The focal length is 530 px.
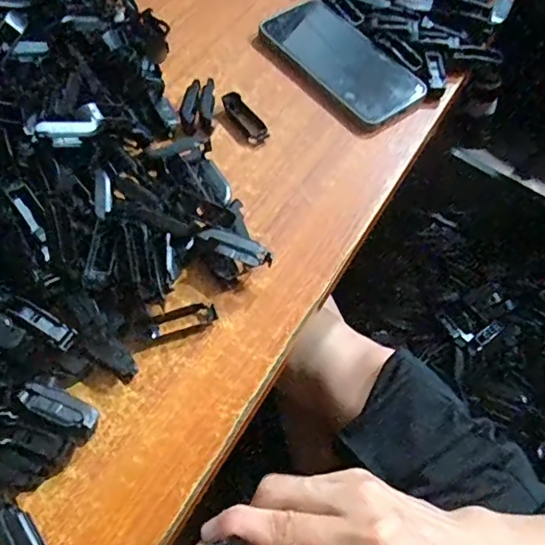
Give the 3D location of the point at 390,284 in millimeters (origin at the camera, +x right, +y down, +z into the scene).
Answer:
(178, 18, 794)

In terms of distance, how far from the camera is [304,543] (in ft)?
0.738

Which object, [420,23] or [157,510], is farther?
[420,23]

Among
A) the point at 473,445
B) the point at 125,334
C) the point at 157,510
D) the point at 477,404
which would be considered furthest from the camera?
the point at 477,404

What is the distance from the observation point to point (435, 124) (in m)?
0.468

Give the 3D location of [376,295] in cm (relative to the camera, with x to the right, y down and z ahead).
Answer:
(15.5, 3.5, 78.9)

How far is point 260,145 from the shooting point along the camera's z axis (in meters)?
0.452

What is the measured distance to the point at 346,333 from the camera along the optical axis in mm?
534

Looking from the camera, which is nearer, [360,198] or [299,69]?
[360,198]

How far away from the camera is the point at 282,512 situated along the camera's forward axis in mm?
234

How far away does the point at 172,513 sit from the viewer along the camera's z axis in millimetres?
306

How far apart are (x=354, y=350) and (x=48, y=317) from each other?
287 millimetres

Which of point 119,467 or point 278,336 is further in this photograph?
point 278,336

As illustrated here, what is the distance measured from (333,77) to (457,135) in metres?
0.850

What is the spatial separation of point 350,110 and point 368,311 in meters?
0.385

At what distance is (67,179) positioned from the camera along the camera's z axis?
0.359 metres

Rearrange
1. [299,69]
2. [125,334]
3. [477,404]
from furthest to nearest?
[477,404] → [299,69] → [125,334]

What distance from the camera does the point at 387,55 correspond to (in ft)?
1.630

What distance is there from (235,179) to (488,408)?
1.667 feet

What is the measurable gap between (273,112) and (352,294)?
38.6cm

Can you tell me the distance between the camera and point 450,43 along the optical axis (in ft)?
1.656

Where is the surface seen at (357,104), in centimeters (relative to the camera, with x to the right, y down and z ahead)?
(7.5, -14.9, 46.7)

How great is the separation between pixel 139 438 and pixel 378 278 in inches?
21.16
